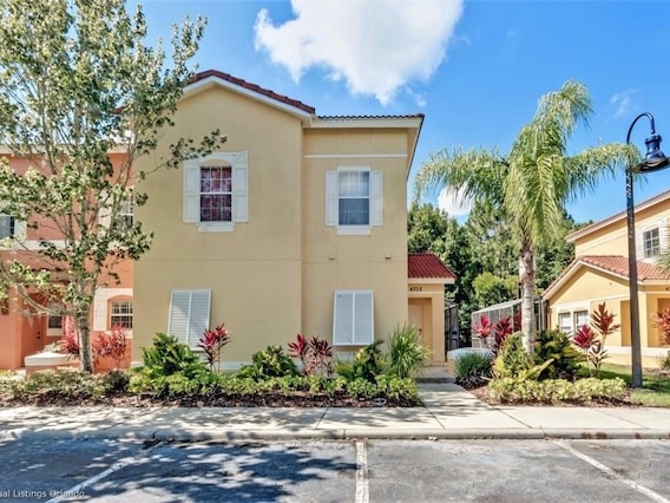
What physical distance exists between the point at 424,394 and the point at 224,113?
28.6 feet

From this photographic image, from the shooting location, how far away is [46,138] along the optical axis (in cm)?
1055

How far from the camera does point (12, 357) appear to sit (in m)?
14.0

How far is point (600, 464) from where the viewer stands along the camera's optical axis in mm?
6415

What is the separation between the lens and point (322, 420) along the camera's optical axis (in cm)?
844

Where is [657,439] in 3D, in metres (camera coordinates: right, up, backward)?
(5.12, -2.98, -7.70)

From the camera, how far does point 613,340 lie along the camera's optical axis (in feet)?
62.4

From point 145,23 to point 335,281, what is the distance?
7.66 meters

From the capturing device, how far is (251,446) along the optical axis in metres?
7.33

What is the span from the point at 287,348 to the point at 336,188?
4.45 m

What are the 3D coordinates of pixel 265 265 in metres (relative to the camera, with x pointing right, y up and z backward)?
(-1.79, -0.35, -12.46)

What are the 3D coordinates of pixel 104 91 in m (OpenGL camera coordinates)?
(-5.01, 3.47, -10.38)

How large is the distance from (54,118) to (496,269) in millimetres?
33535

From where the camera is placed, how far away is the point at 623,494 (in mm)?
5368

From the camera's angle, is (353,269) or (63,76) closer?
(63,76)

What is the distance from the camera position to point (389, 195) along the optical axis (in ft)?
42.5

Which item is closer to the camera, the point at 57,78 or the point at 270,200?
the point at 57,78

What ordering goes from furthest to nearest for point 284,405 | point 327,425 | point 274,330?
point 274,330 > point 284,405 > point 327,425

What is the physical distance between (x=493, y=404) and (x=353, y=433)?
3.71 meters

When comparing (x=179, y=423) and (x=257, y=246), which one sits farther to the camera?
(x=257, y=246)

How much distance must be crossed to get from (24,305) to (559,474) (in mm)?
14716

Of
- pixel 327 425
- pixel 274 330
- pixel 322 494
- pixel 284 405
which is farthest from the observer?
pixel 274 330

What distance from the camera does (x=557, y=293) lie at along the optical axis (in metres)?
23.2
